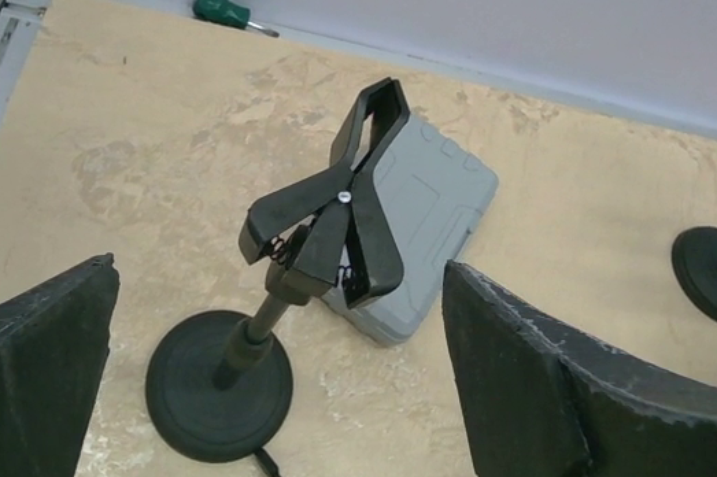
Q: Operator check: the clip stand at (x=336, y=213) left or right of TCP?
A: Hmm, right.
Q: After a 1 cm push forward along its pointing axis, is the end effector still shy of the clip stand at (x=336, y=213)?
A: Yes
